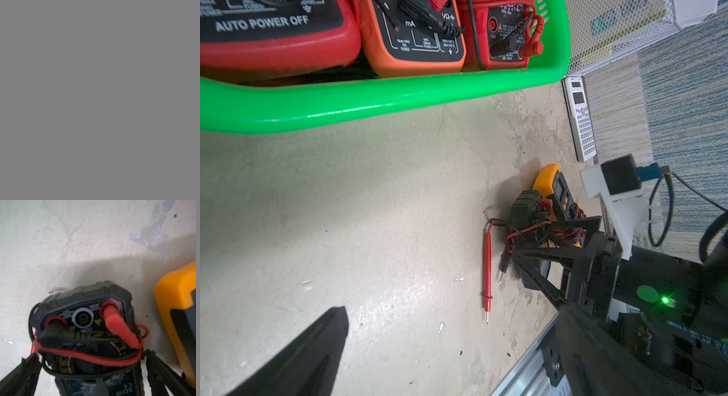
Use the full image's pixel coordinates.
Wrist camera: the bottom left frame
Distance and direction, both horizontal and vertical, from the gripper's aim to the black multimeter at (86, 308)? Reply in plain English. You point straight at the black multimeter at (86, 308) after moving 0.4 cm left and 5.0 cm up.
right of the claw: the orange multimeter at (183, 295)? (yes/no) Yes.
How much distance separates the camera from the black multimeter at (86, 308)? Reply in plain English. Measured from the camera, the black multimeter at (86, 308) is 7.0 cm away.
Up-down offset from the TCP line to the orange multimeter at (183, 295), per the wrist camera? Reply in plain English. The TCP, moving up or down in the tool frame to center on the orange multimeter at (183, 295), needs to go 6.1 cm up.
